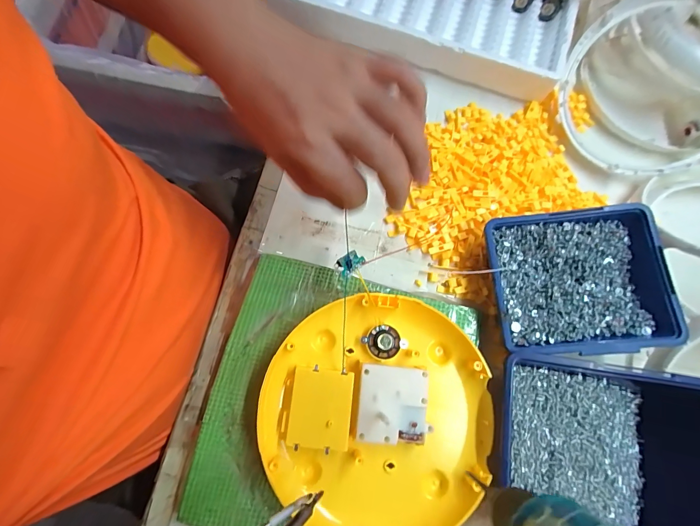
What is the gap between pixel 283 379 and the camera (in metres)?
0.282

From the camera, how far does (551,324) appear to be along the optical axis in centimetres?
29.3

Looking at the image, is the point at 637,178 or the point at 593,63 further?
the point at 593,63

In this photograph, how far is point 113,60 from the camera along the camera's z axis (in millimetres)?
548

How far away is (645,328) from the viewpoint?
0.938 feet

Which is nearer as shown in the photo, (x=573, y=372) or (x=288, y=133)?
(x=288, y=133)

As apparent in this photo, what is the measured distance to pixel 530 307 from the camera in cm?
30.1

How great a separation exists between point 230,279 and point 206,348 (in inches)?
2.63

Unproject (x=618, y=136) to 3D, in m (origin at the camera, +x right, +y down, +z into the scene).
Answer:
(0.304, -0.144, 0.387)

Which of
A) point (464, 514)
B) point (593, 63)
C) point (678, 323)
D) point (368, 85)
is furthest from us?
point (593, 63)

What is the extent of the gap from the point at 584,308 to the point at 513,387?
0.315ft

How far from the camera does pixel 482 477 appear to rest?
25.9cm

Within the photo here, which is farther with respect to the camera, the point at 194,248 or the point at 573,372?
the point at 194,248

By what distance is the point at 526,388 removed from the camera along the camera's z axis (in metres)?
0.276

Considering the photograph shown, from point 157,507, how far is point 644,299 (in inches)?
17.59

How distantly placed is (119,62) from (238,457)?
2.010 ft

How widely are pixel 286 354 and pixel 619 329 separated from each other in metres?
0.282

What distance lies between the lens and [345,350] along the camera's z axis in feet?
0.965

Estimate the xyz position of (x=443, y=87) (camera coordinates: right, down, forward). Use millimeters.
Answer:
(112, -210, 409)

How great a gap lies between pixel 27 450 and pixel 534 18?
607 millimetres

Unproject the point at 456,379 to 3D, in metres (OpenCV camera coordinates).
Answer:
(0.092, 0.100, 0.295)

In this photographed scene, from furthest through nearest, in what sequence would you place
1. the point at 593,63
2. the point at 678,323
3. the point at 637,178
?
the point at 593,63 > the point at 637,178 > the point at 678,323

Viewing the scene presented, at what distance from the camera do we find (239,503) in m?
0.271
